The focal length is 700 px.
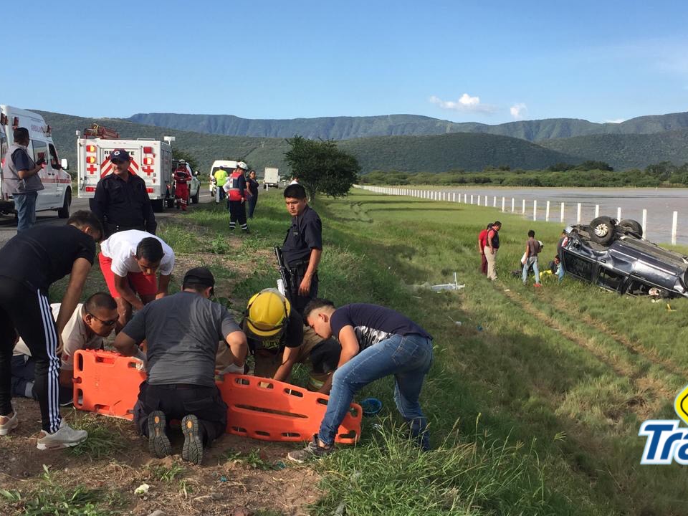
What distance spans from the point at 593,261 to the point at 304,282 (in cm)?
910

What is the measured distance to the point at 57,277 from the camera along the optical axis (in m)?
4.44

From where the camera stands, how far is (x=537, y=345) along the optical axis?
9787 mm

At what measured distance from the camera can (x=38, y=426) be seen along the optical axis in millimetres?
4751

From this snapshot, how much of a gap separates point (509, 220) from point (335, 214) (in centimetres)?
1011

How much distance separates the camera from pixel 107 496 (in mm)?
3876

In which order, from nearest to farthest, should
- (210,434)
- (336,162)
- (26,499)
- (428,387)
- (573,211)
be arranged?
(26,499), (210,434), (428,387), (573,211), (336,162)

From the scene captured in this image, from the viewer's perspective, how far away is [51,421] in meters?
4.31

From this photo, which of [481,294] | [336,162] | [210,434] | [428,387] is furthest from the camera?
[336,162]

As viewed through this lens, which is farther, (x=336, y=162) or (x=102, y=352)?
(x=336, y=162)

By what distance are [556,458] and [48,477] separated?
13.8 ft

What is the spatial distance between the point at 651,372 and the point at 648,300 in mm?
4564

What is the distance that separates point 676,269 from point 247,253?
26.0ft

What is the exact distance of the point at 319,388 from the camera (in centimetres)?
549

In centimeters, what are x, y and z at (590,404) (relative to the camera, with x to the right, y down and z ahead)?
(271, 161, 763)

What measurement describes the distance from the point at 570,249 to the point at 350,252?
4664 millimetres

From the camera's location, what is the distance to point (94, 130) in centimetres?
2140

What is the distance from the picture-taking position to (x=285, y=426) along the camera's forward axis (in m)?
4.78

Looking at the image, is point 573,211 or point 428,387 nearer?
point 428,387

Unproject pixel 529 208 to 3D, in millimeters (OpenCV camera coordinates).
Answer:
(12860, -3444, 48107)

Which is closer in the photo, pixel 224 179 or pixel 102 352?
pixel 102 352

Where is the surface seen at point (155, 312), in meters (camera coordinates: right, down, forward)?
(-1.20, 0.34, 4.53)

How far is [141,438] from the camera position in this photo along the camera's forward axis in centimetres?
472
